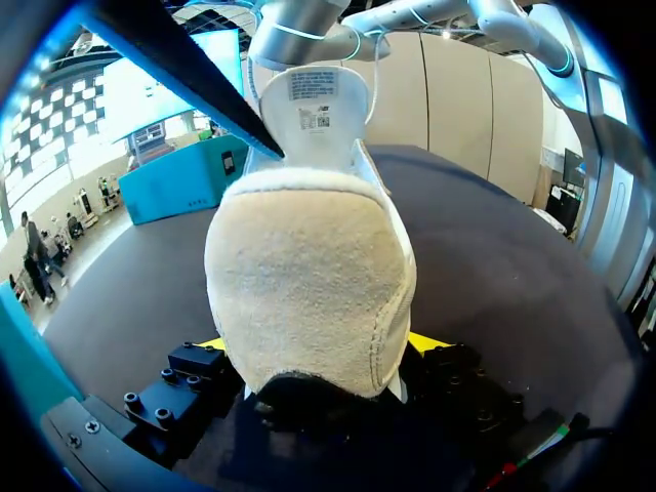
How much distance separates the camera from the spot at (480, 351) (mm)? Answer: 111 mm.
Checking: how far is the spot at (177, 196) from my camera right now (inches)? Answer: 14.8 in.
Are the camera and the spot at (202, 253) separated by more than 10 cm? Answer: Yes.
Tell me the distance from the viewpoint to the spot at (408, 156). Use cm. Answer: 65.2 cm.
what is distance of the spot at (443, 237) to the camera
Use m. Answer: 0.232 m.
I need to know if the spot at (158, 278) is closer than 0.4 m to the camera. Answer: Yes.
